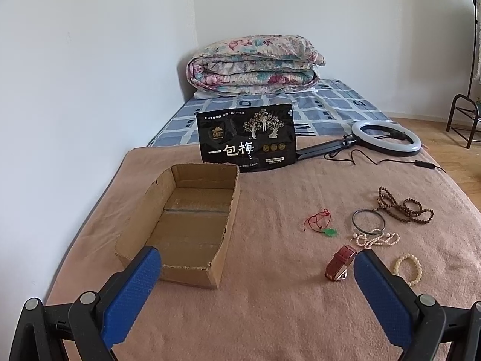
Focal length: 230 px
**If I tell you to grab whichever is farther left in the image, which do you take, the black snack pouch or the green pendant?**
the black snack pouch

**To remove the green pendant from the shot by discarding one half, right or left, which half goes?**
right

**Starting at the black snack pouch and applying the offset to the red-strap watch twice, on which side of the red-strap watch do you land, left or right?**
right

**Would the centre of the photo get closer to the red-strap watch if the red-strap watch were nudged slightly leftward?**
yes

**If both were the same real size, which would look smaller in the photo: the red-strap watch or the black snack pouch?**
the black snack pouch

